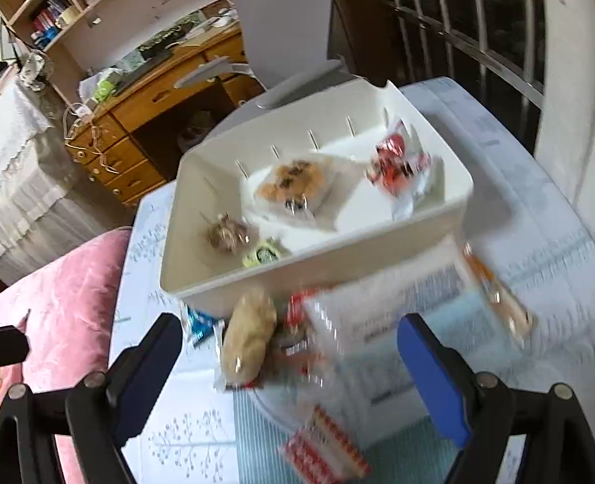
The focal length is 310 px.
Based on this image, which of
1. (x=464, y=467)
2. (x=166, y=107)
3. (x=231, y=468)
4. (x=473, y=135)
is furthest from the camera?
(x=166, y=107)

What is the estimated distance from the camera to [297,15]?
66.1 centimetres

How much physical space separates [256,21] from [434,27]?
58.5cm

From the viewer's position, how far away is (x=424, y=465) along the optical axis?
0.639 ft

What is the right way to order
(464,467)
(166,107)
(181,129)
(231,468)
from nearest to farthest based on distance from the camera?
(464,467), (231,468), (166,107), (181,129)

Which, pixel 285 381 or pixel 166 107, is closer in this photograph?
pixel 285 381

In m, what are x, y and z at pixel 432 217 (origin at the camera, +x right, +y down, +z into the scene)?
(0.118, -0.021, 0.249)

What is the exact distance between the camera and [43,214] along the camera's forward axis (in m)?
1.272

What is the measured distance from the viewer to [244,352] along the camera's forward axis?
260 millimetres

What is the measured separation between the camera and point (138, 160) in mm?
1295

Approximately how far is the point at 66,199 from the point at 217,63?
1058 mm

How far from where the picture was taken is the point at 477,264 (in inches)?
10.40

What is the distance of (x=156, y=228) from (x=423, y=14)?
720 mm

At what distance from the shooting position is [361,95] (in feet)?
1.297

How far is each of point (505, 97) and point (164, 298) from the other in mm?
621

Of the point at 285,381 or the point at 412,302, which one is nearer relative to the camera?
the point at 412,302

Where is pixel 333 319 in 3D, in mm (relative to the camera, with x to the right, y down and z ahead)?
(29, 62, 237)

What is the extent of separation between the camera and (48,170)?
112.0 centimetres

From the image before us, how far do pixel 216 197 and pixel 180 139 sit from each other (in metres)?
1.345

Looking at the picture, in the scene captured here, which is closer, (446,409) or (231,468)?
(446,409)

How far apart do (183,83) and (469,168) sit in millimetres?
946

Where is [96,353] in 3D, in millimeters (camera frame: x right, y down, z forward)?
(-490, 279, 597)

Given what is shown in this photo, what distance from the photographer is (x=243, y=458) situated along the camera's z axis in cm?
24.9
